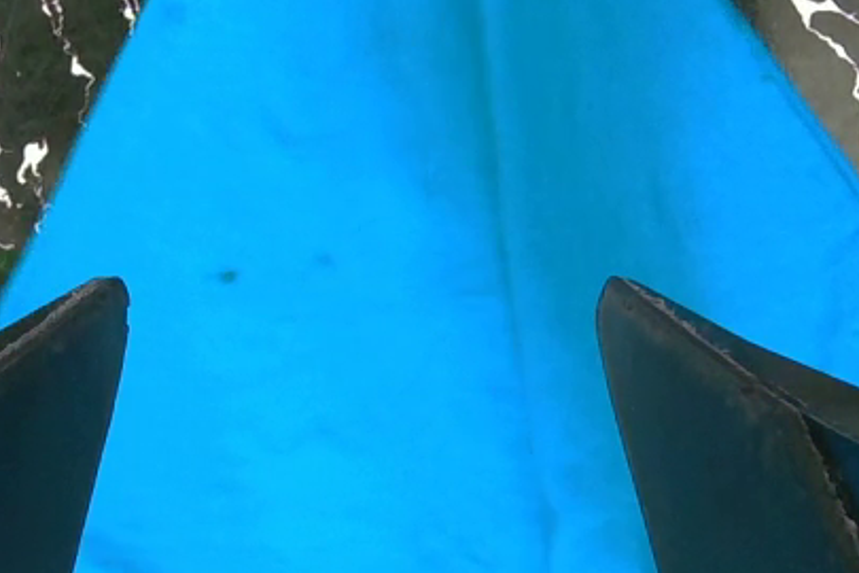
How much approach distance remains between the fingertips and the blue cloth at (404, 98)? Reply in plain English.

Only counting the approach direction, the blue cloth at (404, 98) is forward of the fingertip plane by 6.5 inches.

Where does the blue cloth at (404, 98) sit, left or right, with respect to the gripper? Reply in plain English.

Aligning the TCP with the blue cloth at (404, 98) requires a shift to the right.

